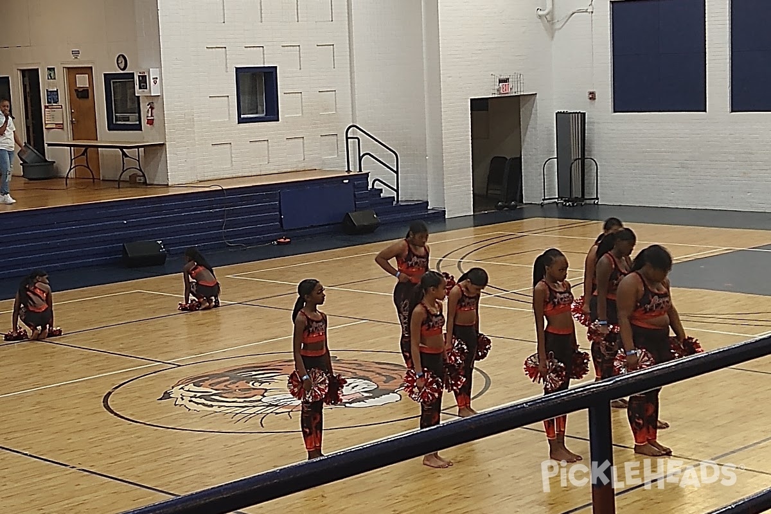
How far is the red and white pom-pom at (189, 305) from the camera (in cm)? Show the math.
Opposite edges: (177, 309), (200, 303)
Actual size ≈ 30.0 cm
Apparent size = √((200 − 177)² + (309 − 303)²) = 24 px
Focal length ≈ 1120 px
Depth = focal length × actual size / apparent size = 1120 × 30.0 / 24 = 1400.0 cm
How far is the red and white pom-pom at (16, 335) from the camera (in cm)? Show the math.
Opposite edges: (3, 338), (28, 333)
Actual size ≈ 29.4 cm
Apparent size = √((28 − 3)² + (338 − 333)²) = 25 px
Depth = focal length × actual size / apparent size = 1120 × 29.4 / 25 = 1317.1 cm
